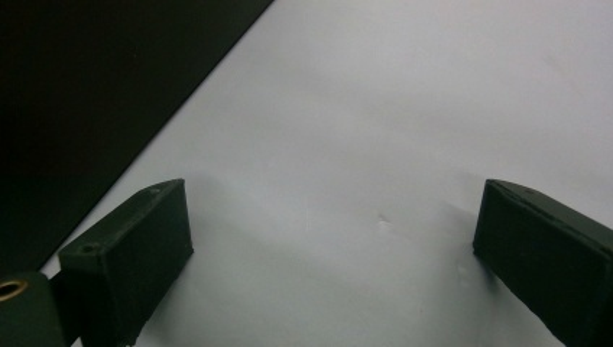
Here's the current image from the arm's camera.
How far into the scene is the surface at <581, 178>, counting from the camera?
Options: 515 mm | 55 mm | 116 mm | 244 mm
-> 116 mm
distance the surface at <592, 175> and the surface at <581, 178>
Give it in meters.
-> 0.004 m
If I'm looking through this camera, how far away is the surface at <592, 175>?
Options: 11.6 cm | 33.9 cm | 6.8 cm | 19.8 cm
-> 11.6 cm
